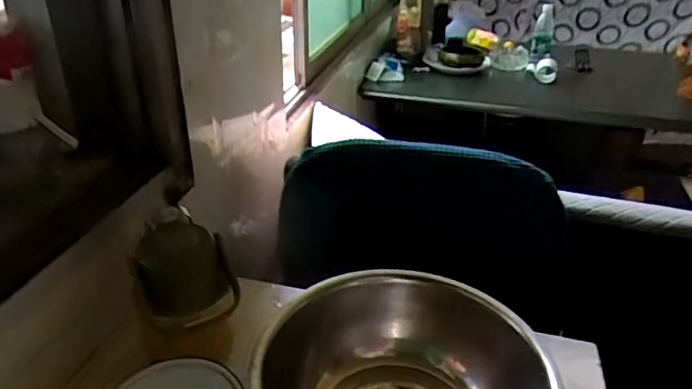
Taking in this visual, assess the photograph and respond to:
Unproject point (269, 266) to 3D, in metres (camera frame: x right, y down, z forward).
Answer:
(-0.151, 0.141, 1.069)

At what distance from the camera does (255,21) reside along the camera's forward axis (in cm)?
101.0

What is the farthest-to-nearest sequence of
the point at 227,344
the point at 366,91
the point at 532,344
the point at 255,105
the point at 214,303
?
the point at 366,91 > the point at 255,105 > the point at 227,344 > the point at 214,303 > the point at 532,344

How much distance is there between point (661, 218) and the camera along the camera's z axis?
29.68 inches

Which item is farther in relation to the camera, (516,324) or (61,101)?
(61,101)

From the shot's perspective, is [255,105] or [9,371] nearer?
[9,371]

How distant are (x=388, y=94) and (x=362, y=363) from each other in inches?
50.49

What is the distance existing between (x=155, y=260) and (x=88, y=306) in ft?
0.373

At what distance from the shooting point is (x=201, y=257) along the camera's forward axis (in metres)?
0.578

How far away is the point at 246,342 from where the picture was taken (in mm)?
664

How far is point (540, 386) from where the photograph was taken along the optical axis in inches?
20.20

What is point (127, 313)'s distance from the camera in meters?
0.635

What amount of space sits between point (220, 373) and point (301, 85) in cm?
90.9

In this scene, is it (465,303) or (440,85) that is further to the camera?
(440,85)

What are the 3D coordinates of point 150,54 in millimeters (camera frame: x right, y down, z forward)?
(-246, -175, 682)

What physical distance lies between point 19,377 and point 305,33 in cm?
96.3

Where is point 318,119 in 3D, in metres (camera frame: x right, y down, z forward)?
(-0.067, -0.184, 1.329)

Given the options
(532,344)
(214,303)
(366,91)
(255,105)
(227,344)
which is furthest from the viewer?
(366,91)

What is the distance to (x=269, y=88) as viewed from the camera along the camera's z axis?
1.161m

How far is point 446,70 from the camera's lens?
1868mm

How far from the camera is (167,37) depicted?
26.49 inches

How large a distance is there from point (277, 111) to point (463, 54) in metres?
0.917

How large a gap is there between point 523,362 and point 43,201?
558 millimetres
